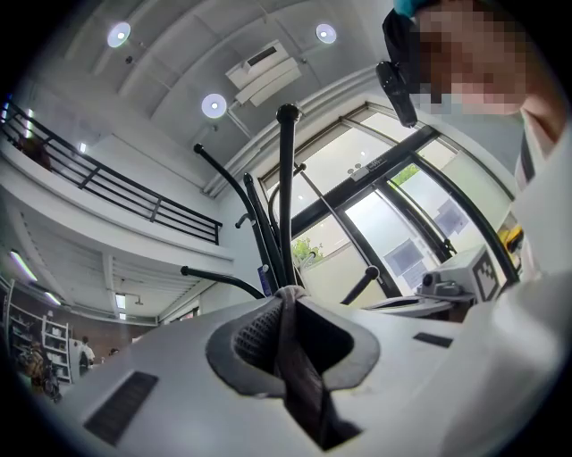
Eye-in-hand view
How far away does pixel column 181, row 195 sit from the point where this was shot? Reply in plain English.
Pixel column 181, row 195 is at a depth of 2473 millimeters.
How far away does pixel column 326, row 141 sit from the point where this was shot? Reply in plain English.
Pixel column 326, row 141 is at a depth of 2749 millimeters.
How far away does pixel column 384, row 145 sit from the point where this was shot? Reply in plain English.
Pixel column 384, row 145 is at a depth of 1930 millimeters.
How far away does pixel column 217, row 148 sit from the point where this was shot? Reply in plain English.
Pixel column 217, row 148 is at a depth of 3234 millimeters.
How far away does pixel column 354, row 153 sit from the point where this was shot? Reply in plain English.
Pixel column 354, row 153 is at a depth of 2231 millimeters.
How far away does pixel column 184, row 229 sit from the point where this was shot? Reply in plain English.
Pixel column 184, row 229 is at a depth of 2060 millimeters.
